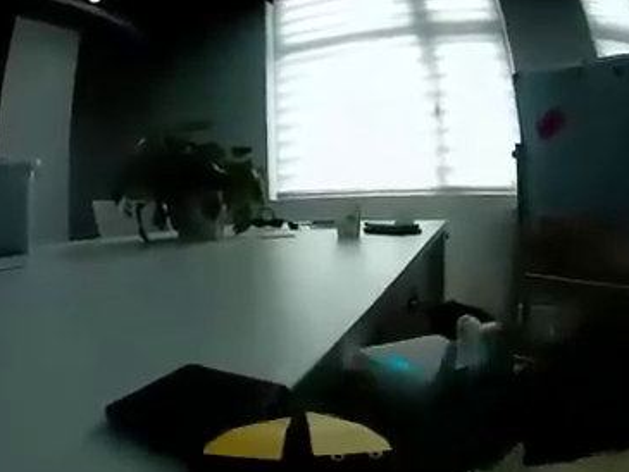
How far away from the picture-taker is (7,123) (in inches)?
77.62

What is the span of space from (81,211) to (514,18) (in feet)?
11.188

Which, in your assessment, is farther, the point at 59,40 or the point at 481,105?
the point at 59,40

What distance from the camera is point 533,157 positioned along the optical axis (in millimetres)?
1215

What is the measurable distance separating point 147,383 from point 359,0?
2396mm

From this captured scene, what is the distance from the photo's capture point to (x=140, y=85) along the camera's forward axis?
98.97 inches

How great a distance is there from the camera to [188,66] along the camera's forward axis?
2.344m

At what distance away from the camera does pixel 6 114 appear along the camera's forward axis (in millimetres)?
1946

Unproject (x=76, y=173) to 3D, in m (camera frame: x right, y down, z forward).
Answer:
(-2.071, -0.561, 2.670)

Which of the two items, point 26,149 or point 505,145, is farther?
point 26,149

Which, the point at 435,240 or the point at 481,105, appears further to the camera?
the point at 481,105

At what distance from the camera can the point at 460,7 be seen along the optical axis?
1.697m

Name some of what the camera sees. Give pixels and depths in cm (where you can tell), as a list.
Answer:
- potted plant [188, 178]: 83.7 cm
- whiteboard [622, 142]

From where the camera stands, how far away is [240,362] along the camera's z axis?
0.522 ft

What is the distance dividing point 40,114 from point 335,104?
7.754 feet

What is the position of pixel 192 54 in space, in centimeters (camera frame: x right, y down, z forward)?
(-88.0, -133.8, 232.9)

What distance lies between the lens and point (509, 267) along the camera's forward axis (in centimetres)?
166.0

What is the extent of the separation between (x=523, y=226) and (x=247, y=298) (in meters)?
1.335
